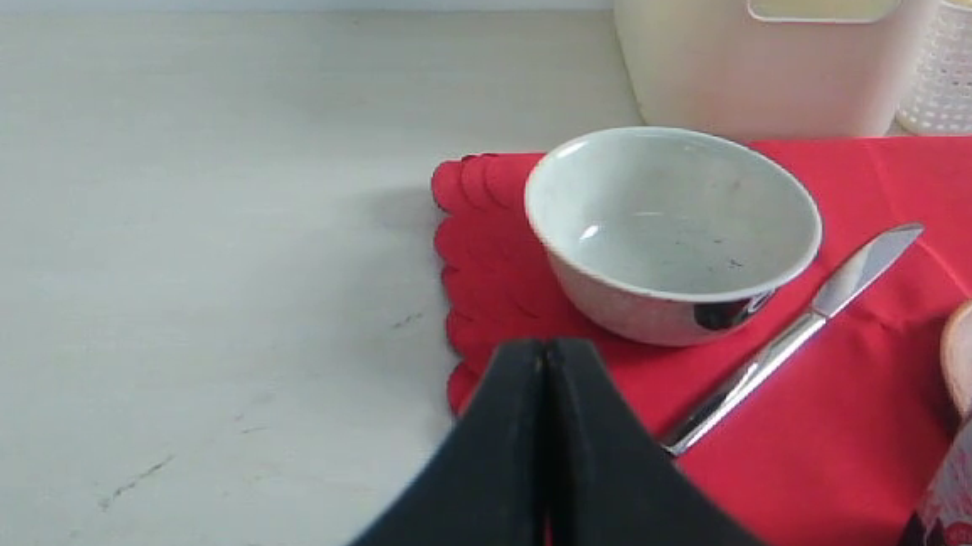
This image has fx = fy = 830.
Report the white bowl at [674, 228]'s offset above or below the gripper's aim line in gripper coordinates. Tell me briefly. It's 9.2 centimeters down in the gripper's frame.
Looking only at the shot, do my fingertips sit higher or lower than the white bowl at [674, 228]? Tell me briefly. The fingertips are lower in the shot.
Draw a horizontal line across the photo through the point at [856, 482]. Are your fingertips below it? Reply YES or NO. NO.
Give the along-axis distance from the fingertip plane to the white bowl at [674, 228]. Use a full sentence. The approach depth from the fingertips to the white bowl at [674, 228] is about 27.0 centimeters.
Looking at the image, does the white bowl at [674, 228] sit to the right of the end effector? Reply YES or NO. YES
